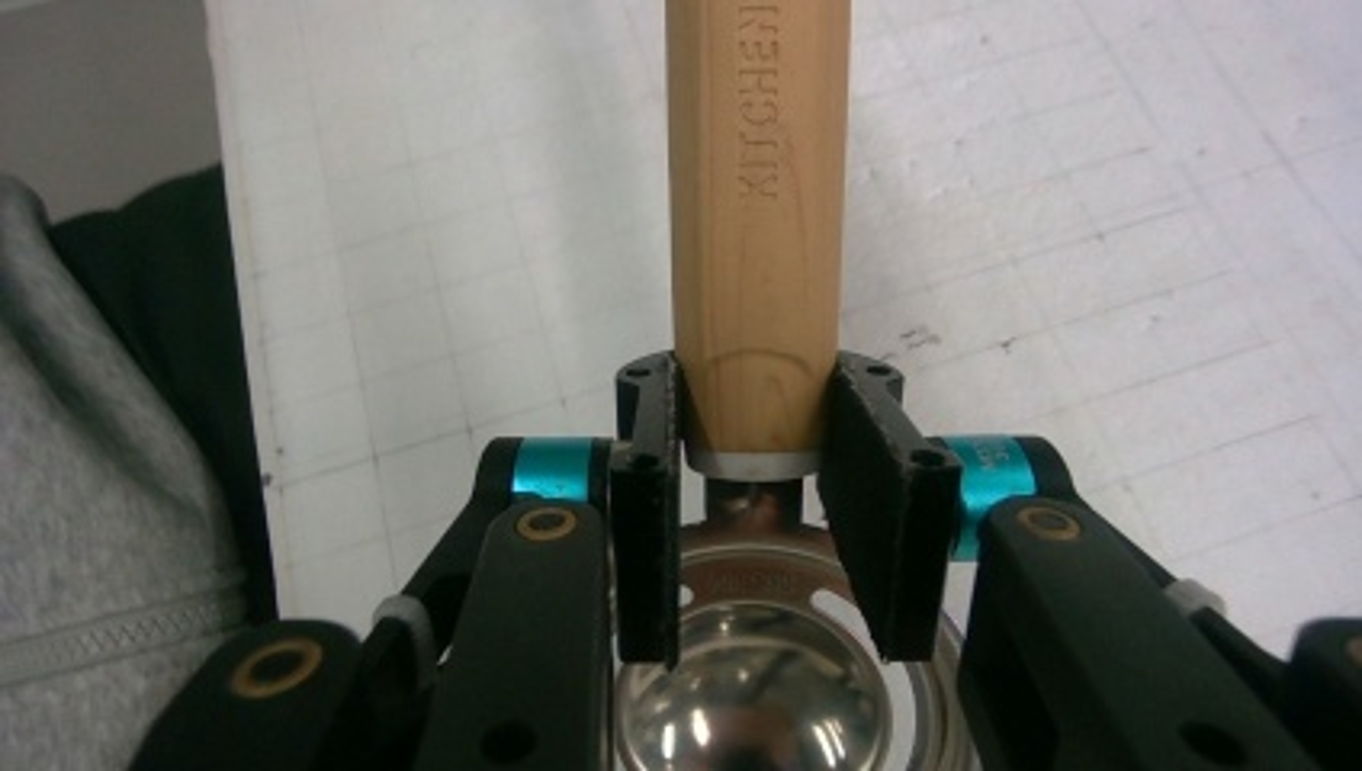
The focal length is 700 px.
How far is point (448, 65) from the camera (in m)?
0.203
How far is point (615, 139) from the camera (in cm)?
19.2
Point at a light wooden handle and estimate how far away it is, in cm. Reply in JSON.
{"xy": [753, 49], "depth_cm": 9.2}
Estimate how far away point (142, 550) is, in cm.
20.4
